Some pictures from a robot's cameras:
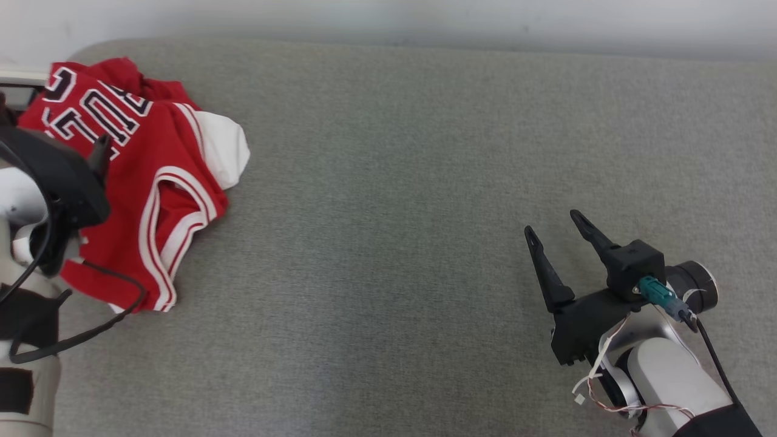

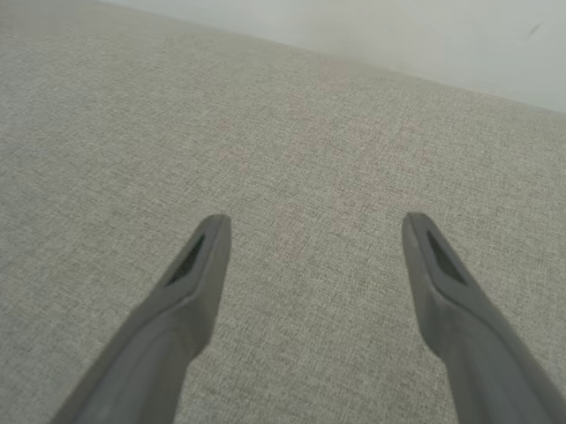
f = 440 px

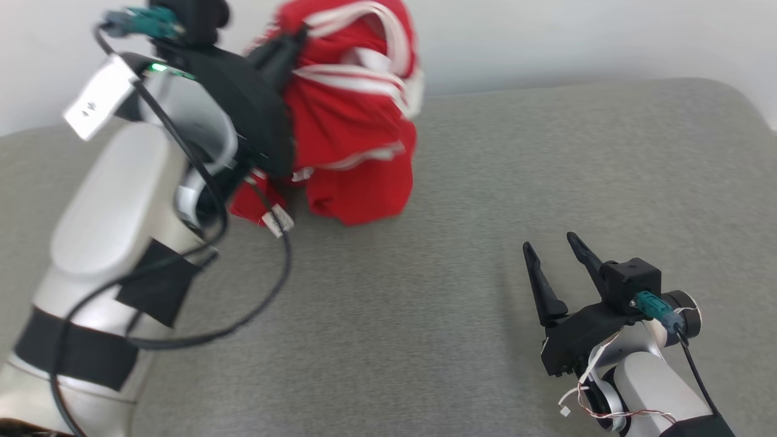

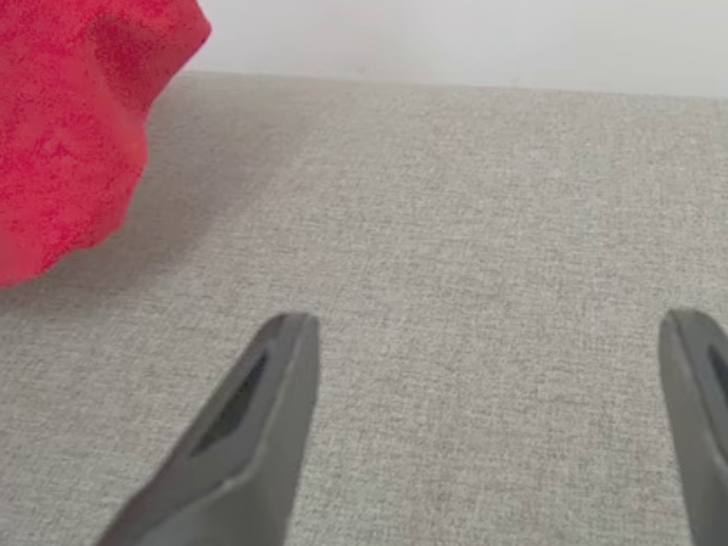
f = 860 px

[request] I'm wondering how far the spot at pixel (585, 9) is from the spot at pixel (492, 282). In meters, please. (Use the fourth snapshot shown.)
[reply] Roughly 0.296 metres in a straight line.
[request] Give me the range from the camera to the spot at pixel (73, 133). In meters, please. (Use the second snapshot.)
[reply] Close to 0.234 metres.
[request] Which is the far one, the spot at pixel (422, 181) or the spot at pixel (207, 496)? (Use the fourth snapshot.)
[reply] That's the spot at pixel (422, 181).
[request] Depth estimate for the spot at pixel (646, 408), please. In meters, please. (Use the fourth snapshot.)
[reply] Maybe 0.212 metres.
